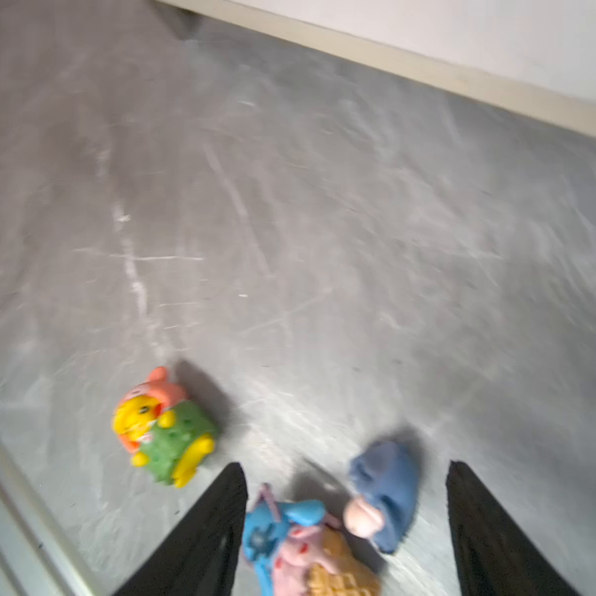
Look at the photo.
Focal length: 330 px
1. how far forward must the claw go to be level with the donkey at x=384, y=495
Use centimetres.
3.8 cm.
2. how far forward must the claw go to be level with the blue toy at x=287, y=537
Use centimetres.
3.4 cm.
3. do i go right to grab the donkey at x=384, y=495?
Yes.
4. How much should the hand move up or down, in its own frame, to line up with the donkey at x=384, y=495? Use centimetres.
6.2 cm down.
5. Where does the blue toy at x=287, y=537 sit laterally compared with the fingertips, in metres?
0.030 m left.
